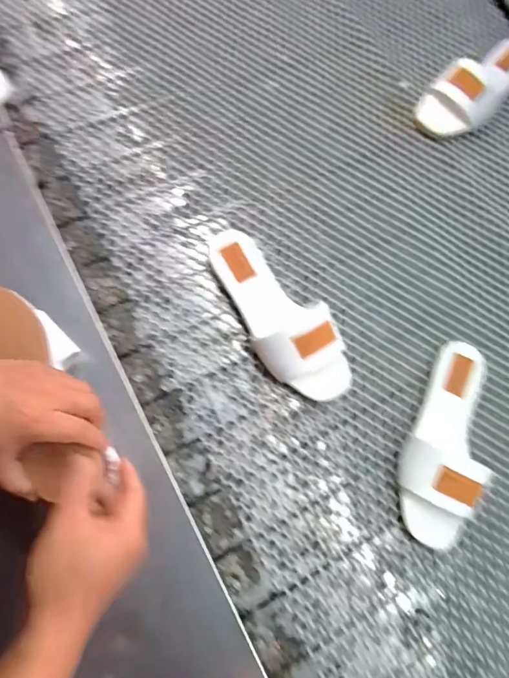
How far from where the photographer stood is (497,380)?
1.985 feet

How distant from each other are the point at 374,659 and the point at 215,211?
1.930 ft

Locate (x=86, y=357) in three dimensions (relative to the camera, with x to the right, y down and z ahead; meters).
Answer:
(-0.203, 0.022, 0.530)

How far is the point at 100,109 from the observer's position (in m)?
0.643

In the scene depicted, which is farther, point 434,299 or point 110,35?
point 110,35

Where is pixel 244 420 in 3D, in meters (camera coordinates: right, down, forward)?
(-0.012, 0.101, 0.546)

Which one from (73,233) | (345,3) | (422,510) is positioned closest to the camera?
(422,510)

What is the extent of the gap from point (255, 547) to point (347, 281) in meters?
0.365

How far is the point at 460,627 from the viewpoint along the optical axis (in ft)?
1.692

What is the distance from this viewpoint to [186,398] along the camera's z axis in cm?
54.7

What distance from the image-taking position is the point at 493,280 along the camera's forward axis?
645 mm

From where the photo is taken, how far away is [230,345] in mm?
571

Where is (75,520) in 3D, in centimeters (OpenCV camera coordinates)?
(-13.9, 14.1, 34.2)

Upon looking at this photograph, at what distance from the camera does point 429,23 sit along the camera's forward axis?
0.737m

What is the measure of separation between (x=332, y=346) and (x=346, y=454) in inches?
5.51

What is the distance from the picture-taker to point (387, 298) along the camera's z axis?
619mm

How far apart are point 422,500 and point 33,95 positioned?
75.6 centimetres

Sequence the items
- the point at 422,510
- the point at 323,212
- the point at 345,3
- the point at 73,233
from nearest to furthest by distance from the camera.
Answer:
the point at 422,510
the point at 73,233
the point at 323,212
the point at 345,3

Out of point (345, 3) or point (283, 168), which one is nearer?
point (283, 168)

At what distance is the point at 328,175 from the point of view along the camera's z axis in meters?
0.664

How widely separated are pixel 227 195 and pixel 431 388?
0.388 metres

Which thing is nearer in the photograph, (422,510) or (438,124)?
(422,510)

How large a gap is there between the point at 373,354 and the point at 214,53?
54.5 cm
